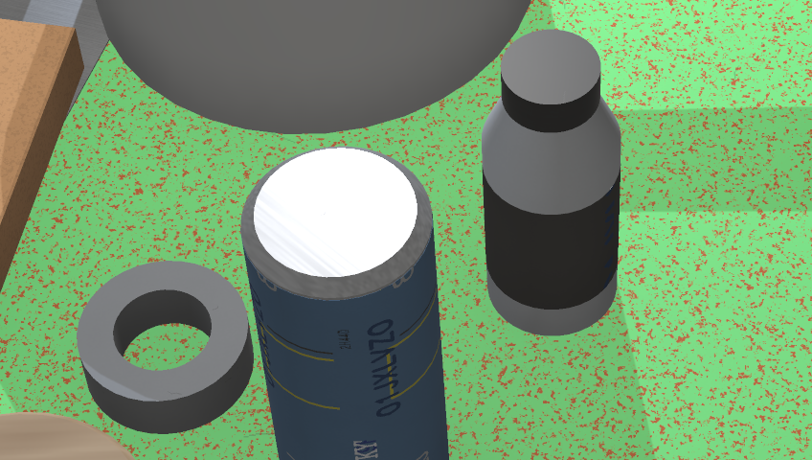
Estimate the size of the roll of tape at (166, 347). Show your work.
Real span: about 5.9 cm
Edges: (145, 263), (187, 431)
Span in pixels = sqrt((187 - 145)^2 + (431 - 263)^2) = 173 px
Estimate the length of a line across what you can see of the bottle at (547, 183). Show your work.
Real span: about 4.3 cm
Edges: (483, 183), (620, 183)
Span in pixels = 620 - 483 = 137 px
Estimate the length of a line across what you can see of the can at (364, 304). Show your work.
Real span: about 5.2 cm
Edges: (253, 312), (438, 299)
Span in pixels = sqrt((438 - 253)^2 + (312 - 299)^2) = 185 px
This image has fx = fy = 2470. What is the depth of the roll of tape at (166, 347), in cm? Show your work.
Depth = focal length * real span / span in pixels = 2470 * 5.9 / 173 = 84.2 cm
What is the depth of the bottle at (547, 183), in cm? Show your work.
Depth = focal length * real span / span in pixels = 2470 * 4.3 / 137 = 77.5 cm
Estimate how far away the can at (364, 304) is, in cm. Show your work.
Depth = focal length * real span / span in pixels = 2470 * 5.2 / 185 = 69.4 cm
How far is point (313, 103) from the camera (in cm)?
85.4
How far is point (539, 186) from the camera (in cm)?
75.0
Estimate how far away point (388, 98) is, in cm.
86.0
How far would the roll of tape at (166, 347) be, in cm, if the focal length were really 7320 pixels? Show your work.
Depth = focal length * real span / span in pixels = 7320 * 5.9 / 173 = 249.6 cm
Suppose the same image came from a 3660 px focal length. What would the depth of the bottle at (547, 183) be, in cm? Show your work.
Depth = focal length * real span / span in pixels = 3660 * 4.3 / 137 = 114.9 cm
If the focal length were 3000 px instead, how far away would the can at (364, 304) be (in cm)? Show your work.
Depth = focal length * real span / span in pixels = 3000 * 5.2 / 185 = 84.3 cm
